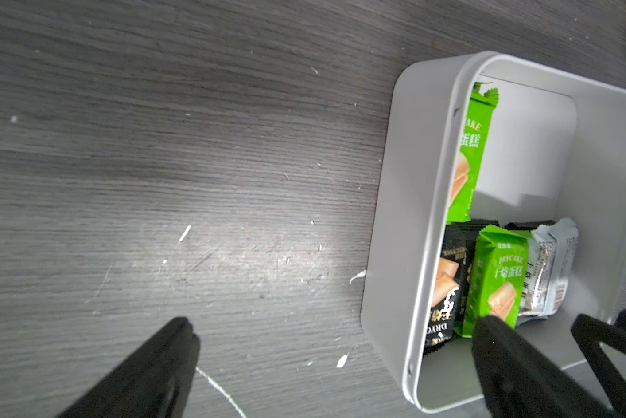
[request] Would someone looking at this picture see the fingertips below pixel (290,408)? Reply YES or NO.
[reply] NO.
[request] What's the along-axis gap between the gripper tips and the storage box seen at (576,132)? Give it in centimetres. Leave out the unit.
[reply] 17.5
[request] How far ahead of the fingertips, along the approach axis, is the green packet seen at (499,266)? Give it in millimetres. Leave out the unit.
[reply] 90
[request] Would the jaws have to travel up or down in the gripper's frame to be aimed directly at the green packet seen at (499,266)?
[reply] down
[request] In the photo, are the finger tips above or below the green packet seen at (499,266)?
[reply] Below.
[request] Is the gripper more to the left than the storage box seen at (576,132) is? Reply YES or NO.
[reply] YES.
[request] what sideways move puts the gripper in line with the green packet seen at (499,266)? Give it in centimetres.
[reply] 11.9 to the right
